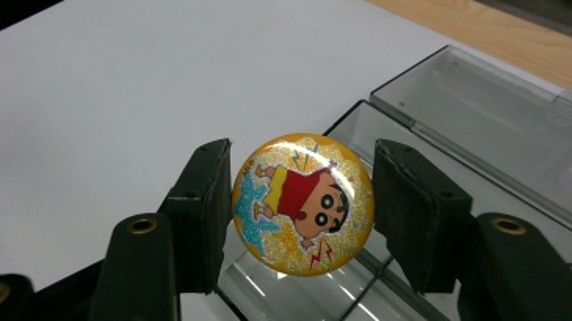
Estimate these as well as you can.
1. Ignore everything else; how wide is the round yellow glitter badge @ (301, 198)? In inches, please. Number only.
1.5
